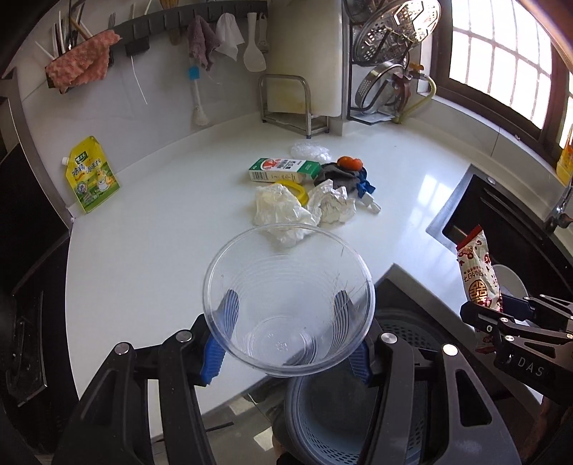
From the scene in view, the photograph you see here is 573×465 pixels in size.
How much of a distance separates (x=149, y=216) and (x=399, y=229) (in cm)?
44.2

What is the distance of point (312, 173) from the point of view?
35.2 centimetres

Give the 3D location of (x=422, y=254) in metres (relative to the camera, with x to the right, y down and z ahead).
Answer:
(0.194, 0.021, 0.272)

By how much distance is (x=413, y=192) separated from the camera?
36.6 centimetres

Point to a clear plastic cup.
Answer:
(288, 300)

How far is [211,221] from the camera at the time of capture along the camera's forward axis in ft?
1.108

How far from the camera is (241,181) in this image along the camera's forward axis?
409 millimetres

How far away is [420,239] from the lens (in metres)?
0.290

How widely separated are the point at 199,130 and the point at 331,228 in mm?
495

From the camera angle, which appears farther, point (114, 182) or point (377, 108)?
point (377, 108)

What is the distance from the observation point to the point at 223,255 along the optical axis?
0.099 m

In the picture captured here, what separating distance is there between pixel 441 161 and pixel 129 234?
2.465 feet

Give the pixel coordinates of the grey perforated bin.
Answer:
[341, 412]

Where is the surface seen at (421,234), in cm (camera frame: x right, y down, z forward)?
(21.0, -0.8, 29.7)

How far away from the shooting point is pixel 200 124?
527 millimetres

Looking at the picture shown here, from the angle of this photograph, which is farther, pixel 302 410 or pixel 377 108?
pixel 377 108

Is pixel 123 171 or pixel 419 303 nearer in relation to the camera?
pixel 419 303

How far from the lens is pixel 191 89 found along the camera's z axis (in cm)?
45.2

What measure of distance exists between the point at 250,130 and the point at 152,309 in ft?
1.832
